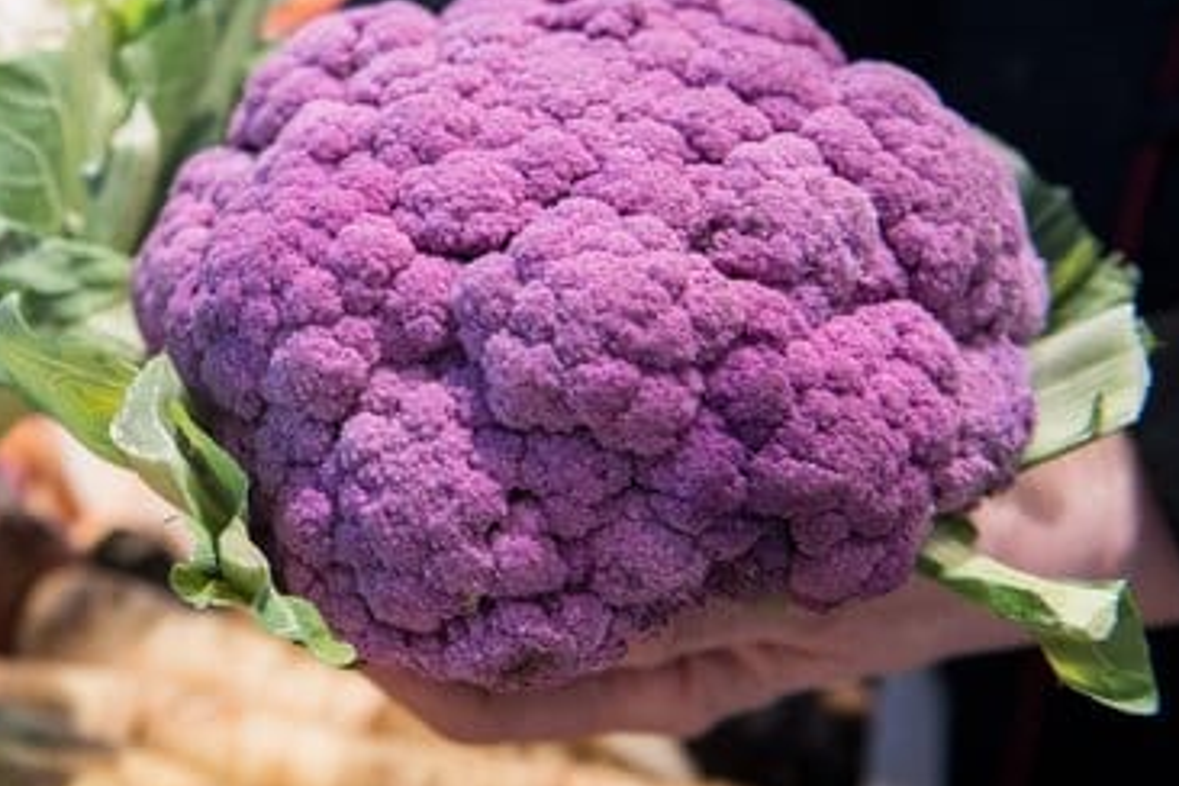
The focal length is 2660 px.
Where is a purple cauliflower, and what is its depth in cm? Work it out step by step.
Location: (594, 317)
Opposite edges: (143, 323), (1038, 310)
Size in the image = √((1038 − 143)² + (323 − 310)²) = 895 px
Real size ≈ 16.6 cm
Depth = focal length × real size / size in the image = 2660 × 16.6 / 895 = 49.3 cm
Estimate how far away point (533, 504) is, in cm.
48.6
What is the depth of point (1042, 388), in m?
0.53
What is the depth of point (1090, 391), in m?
0.52
